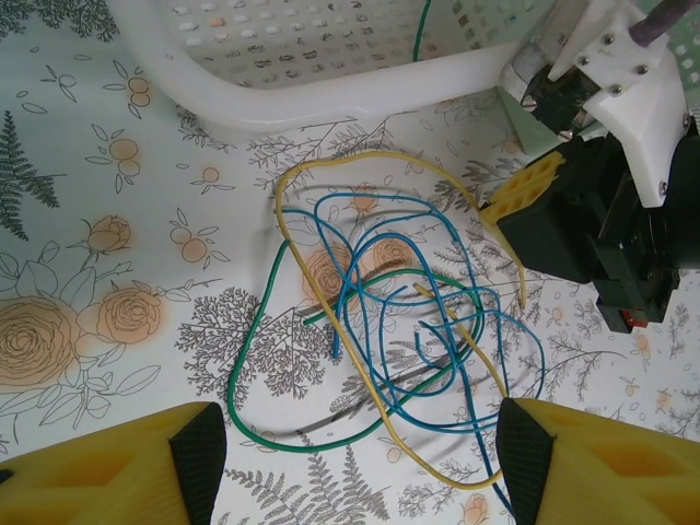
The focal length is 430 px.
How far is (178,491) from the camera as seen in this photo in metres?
0.072

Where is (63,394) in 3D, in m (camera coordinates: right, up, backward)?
(-0.126, -0.057, -0.184)

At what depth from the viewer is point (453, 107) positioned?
12.07 inches

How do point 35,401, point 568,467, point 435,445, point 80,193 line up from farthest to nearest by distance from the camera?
point 435,445 → point 80,193 → point 35,401 → point 568,467

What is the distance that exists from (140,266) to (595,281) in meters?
0.208

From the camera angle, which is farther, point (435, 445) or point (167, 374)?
point (435, 445)

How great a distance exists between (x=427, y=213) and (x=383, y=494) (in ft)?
0.551

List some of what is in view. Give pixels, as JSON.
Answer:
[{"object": "cables", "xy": [406, 327]}]

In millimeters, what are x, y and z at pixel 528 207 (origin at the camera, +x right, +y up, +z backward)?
(84, 27, -204)

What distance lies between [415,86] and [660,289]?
0.137 meters

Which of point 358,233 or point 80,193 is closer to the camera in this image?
point 80,193

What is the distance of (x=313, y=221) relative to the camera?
24.6cm

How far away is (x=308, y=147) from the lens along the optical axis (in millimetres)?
254

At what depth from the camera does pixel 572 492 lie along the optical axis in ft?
0.209

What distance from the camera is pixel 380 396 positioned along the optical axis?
0.242m

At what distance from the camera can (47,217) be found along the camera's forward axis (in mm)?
194

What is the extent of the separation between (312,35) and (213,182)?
0.116m

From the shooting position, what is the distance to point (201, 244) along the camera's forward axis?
21.9 cm
